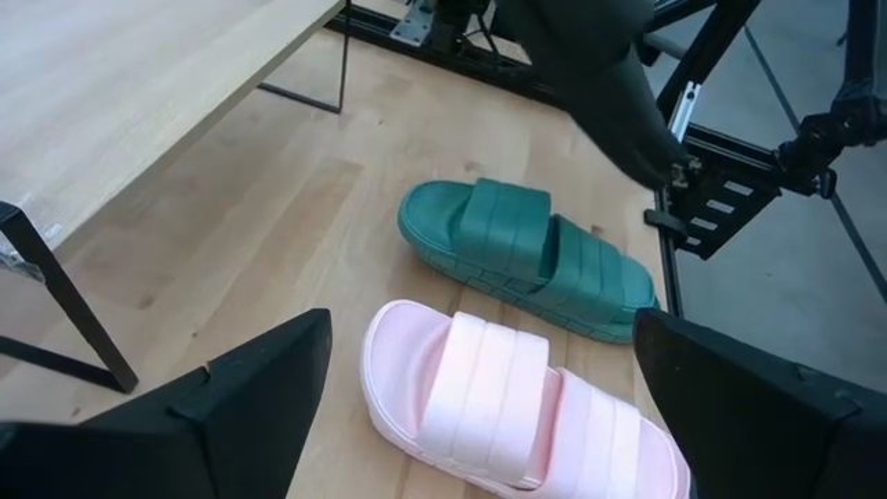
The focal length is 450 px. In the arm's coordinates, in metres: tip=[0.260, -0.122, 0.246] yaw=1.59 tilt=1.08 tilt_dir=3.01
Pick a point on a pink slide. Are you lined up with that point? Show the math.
Pink slide: pixel (494, 416)
Where the gripper would land if lowered straight down: below the image
Error right in the image ≈ 0.067 m
Error up in the image ≈ 0.048 m
Image right, in the arm's axes = (cos(yaw), sin(yaw)) = (cos(1.59), sin(1.59)) = (-0.019, 1.000)
Image up, in the arm's axes = (-sin(yaw), cos(yaw)) = (-1.000, -0.019)
Move = error right × image right + error up × image up = 0.067 × (-0.019, 1.000) + 0.048 × (-1.000, -0.019) = (-0.049, 0.066) m
Target = tip + move = (0.260, -0.122) + (-0.049, 0.066) = (0.211, -0.056) m
Length of the move = √((-0.049)² + 0.066²) = 0.082 m
Lined up (within 0.02 m)? 0.082 ≥ 0.02, so no
